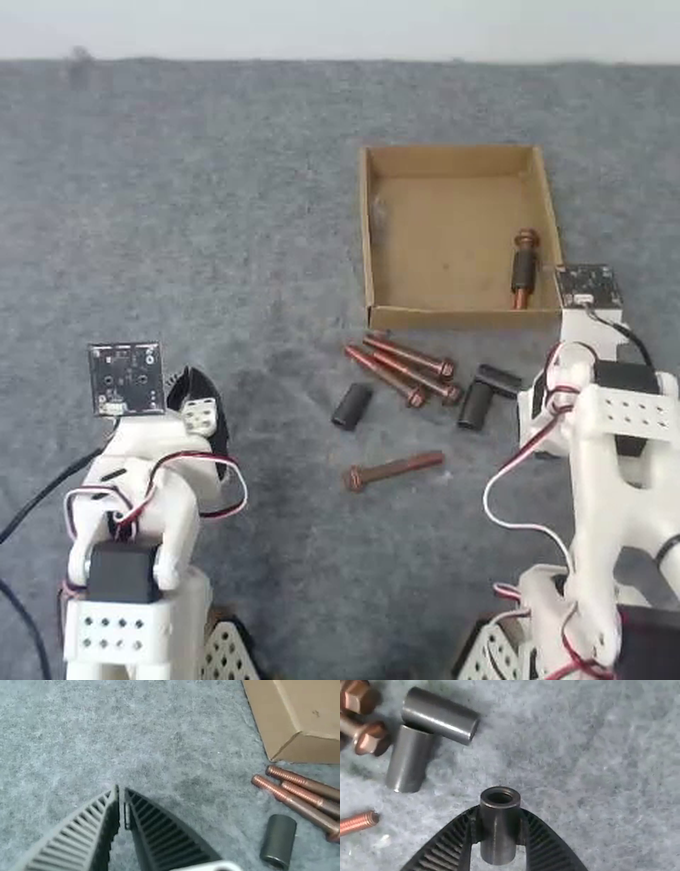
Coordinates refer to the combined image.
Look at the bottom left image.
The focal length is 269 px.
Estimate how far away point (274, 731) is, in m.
0.22
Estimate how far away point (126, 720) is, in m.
0.22
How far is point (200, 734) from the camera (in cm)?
22.7
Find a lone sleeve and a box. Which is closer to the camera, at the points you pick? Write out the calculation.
Lone sleeve: pixel (278, 841), depth ≈ 17.5 cm
Box: pixel (268, 691), depth ≈ 22.6 cm
Depths: 17.5 < 22.6
Answer: lone sleeve
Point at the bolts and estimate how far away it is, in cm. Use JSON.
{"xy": [298, 792], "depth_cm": 20.4}
